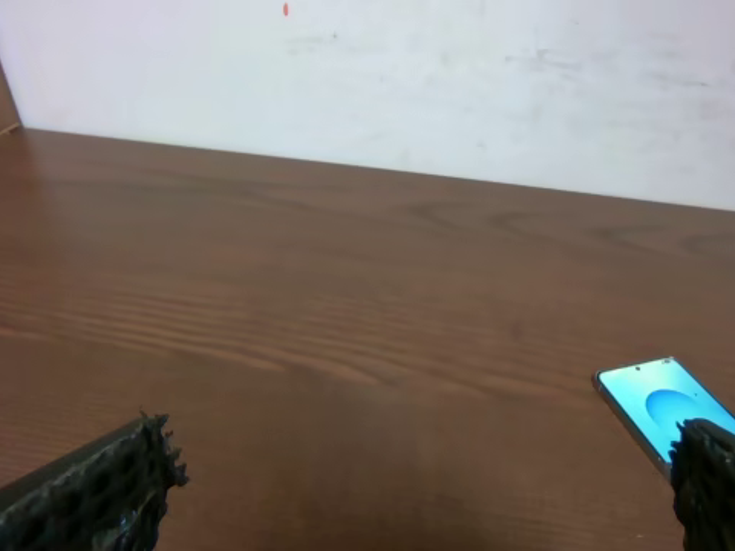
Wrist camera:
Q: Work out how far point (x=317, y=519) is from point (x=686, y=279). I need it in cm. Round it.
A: 39 centimeters
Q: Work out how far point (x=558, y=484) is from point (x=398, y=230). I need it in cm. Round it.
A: 29 centimeters
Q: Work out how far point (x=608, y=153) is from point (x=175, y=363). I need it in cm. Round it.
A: 50 centimeters
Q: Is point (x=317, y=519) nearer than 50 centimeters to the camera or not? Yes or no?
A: Yes
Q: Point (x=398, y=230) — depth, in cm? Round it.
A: 49 centimeters
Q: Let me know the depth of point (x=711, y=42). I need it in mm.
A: 479 millimeters
